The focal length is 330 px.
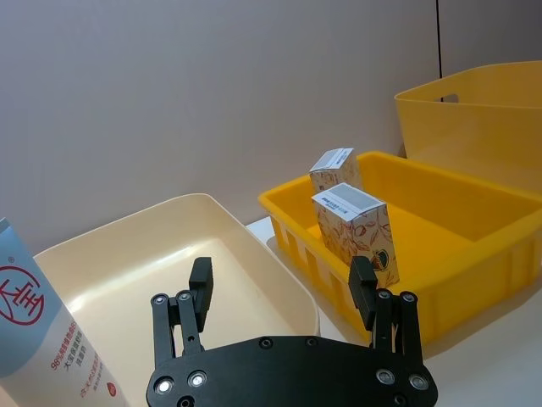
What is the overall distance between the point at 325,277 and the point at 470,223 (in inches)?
6.46

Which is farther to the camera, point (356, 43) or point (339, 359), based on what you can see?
point (356, 43)

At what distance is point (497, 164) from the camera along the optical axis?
382mm

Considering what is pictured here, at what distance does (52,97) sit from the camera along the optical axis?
14.88 inches

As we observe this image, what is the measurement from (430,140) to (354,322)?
30.7cm

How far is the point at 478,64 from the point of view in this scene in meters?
0.588

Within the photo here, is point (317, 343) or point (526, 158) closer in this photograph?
point (317, 343)

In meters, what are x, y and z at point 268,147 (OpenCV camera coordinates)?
(-0.003, -0.084, 0.492)

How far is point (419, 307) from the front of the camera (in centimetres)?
22.7

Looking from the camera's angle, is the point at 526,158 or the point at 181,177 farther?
the point at 181,177

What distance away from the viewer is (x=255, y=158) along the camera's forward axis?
49.0 centimetres

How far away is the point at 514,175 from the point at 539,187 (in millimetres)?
27

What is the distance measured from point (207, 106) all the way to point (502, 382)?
1.343 ft

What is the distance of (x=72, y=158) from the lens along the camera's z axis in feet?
1.332

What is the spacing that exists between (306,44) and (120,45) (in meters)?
0.240

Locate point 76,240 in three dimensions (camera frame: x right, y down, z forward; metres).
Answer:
(-0.248, 0.045, 0.424)

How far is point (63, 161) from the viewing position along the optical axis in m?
0.404

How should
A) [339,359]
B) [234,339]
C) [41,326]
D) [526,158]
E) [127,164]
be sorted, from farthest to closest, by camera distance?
[127,164] > [526,158] > [234,339] > [41,326] > [339,359]

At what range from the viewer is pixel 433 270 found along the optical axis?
22.4 centimetres

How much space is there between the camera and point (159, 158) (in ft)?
1.450

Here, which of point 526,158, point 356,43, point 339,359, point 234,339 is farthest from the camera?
point 356,43

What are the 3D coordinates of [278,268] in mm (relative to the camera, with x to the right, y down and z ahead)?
(6, 51, 272)

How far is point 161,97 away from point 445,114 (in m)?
0.358
